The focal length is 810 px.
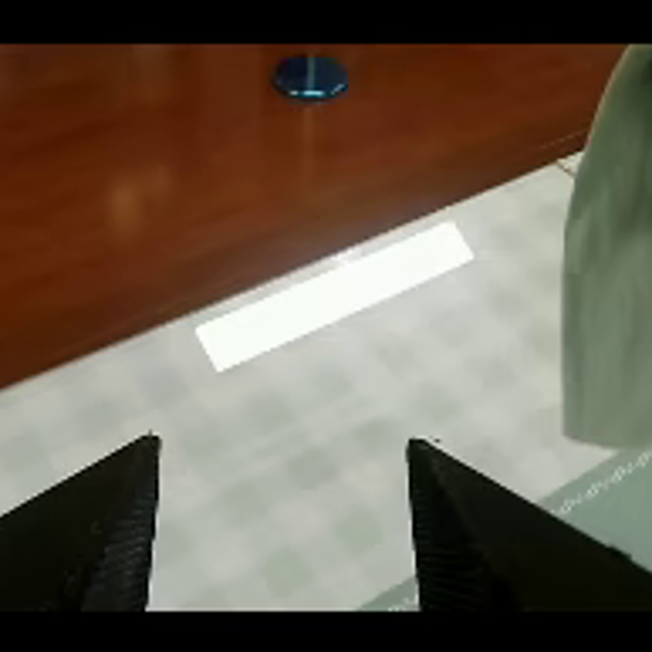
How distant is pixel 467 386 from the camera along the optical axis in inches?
33.27

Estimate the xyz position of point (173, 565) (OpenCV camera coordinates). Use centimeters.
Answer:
(-13.2, 20.9, 69.7)

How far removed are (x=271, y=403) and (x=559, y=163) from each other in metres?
0.538

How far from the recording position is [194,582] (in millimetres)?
689

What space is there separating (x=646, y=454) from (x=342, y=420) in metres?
0.306

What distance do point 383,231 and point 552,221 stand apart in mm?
213

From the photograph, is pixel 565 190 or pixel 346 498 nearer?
pixel 346 498

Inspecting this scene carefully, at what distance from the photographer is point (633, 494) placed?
2.591ft

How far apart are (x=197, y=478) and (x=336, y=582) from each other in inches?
6.32

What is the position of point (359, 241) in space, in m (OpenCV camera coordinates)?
(0.040, -0.101, 0.972)

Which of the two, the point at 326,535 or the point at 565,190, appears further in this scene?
the point at 565,190

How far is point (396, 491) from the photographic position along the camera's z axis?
75.9 cm

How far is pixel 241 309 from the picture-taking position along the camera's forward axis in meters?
0.882

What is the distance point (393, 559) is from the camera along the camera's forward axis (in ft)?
2.360

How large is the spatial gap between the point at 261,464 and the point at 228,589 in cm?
12.5

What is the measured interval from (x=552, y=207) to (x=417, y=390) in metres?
0.347

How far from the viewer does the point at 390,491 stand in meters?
0.760

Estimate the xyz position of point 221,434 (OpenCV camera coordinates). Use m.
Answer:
(-0.102, 0.105, 0.784)

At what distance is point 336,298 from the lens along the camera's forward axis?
90.4cm

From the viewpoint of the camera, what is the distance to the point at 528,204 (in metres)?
1.033

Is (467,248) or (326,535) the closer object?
(326,535)
